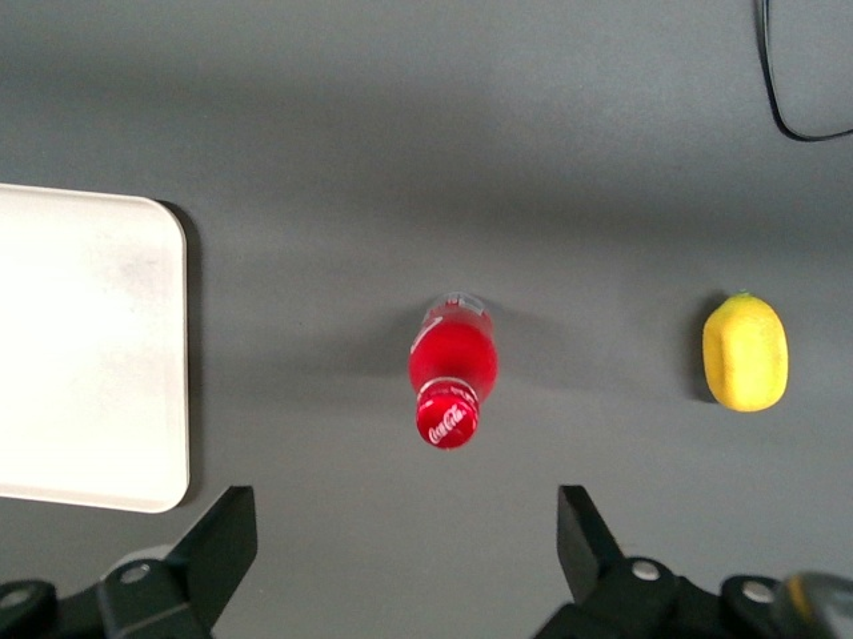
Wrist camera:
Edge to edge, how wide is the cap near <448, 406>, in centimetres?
2.6 centimetres
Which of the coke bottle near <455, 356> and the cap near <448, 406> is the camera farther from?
The coke bottle
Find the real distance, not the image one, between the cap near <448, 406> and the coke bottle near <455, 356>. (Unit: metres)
0.050 metres
